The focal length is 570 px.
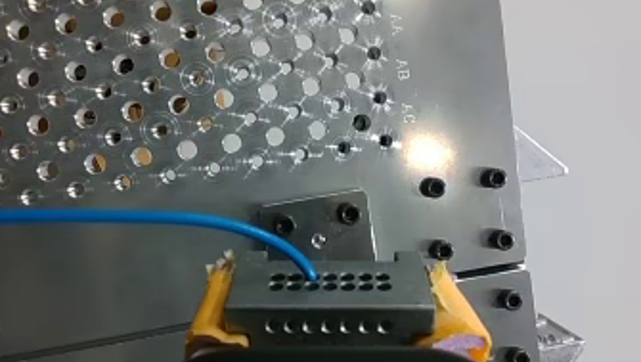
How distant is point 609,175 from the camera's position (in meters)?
0.308

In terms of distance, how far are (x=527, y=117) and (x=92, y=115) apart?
20.9cm

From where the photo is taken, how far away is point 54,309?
0.256m

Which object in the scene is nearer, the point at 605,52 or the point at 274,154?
the point at 274,154

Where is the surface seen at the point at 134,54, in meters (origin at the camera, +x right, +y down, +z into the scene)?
(-0.080, -0.055, 0.253)

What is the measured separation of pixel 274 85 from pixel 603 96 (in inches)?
6.74

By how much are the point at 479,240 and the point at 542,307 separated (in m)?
0.081

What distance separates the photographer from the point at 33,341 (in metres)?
0.256

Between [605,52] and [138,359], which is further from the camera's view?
[605,52]

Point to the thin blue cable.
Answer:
(100, 219)

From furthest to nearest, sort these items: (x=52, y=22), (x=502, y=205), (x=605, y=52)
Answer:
(x=605, y=52)
(x=502, y=205)
(x=52, y=22)

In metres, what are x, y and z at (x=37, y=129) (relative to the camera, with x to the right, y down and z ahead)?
(-0.124, -0.022, 0.253)

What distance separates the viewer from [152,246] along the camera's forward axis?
0.850 feet

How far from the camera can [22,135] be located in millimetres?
250

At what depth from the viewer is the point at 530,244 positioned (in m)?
0.313

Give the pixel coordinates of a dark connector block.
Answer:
(331, 297)

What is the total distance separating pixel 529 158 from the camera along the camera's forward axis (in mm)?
294

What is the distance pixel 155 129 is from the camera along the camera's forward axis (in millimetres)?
256

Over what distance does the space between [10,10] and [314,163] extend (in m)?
0.144
